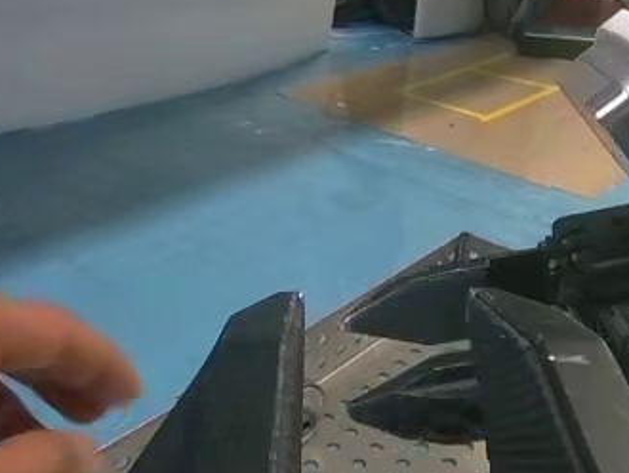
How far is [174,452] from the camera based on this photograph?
68mm

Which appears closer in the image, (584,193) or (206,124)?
(584,193)

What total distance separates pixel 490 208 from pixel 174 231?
0.746 ft

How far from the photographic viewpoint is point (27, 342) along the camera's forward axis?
190mm

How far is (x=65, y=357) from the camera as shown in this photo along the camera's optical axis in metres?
0.20

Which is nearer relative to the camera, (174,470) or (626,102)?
(174,470)

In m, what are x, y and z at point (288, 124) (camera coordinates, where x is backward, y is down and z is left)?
(-0.677, -0.100, 0.023)

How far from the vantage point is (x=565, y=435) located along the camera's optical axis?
6.7cm

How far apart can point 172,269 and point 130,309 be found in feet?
0.16

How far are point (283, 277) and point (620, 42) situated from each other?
278mm

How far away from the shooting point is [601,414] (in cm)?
6.8

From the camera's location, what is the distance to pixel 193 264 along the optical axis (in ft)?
1.48

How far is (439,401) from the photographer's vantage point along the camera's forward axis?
196mm

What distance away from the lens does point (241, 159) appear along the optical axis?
59.8 centimetres

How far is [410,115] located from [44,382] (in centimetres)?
55.8

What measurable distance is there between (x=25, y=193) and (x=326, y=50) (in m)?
0.47

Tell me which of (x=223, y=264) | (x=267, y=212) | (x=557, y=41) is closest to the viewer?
(x=223, y=264)

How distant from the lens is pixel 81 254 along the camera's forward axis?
45.4 centimetres

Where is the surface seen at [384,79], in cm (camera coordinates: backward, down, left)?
(-81.6, -17.0, -7.6)

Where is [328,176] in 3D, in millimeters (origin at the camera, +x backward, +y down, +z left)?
(-577, -46, -11)

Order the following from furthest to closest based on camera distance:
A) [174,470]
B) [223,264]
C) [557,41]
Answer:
[557,41] > [223,264] > [174,470]

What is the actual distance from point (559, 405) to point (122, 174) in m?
0.52
